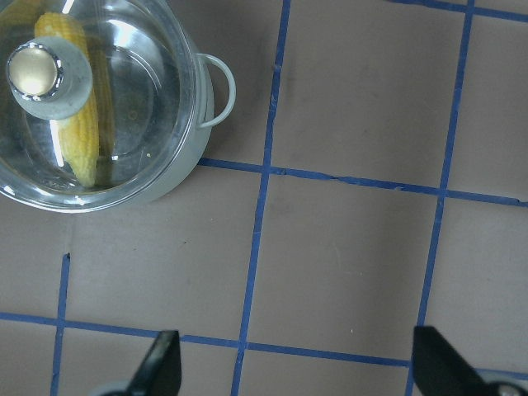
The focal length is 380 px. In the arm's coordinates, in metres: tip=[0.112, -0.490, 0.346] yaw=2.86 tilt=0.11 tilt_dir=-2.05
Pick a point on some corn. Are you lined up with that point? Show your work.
Corn: pixel (77, 129)
Spot straight below the gripper: (270, 239)
Offset right in the image ≈ -0.206 m
Offset up in the image ≈ 0.133 m
Image right, in the arm's axes = (cos(yaw), sin(yaw)) = (cos(2.86), sin(2.86)) = (-0.961, 0.278)
Image up, in the arm's axes = (-sin(yaw), cos(yaw)) = (-0.278, -0.961)
Move = offset right · image right + offset up · image up = -0.206 · (-0.961, 0.278) + 0.133 · (-0.278, -0.961) = (0.161, -0.185) m
Goal = tip + move = (0.112, -0.490) + (0.161, -0.185) = (0.273, -0.675) m
Length of the move = √(0.161² + (-0.185)²) = 0.245 m
Lined up (within 0.02 m)? 0.245 ≥ 0.02, so no
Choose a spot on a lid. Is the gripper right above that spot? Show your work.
Lid: pixel (107, 62)
Spot straight below the gripper: (270, 239)
Offset right in the image ≈ -0.186 m
Offset up in the image ≈ 0.217 m
Image right, in the arm's axes = (cos(yaw), sin(yaw)) = (cos(2.86), sin(2.86)) = (-0.961, 0.278)
Image up, in the arm's axes = (-sin(yaw), cos(yaw)) = (-0.278, -0.961)
Move = offset right · image right + offset up · image up = -0.186 · (-0.961, 0.278) + 0.217 · (-0.278, -0.961) = (0.118, -0.260) m
Goal = tip + move = (0.112, -0.490) + (0.118, -0.260) = (0.230, -0.750) m
Length of the move = √(0.118² + (-0.260)²) = 0.286 m
Lined up (within 0.02 m)? 0.286 ≥ 0.02, so no
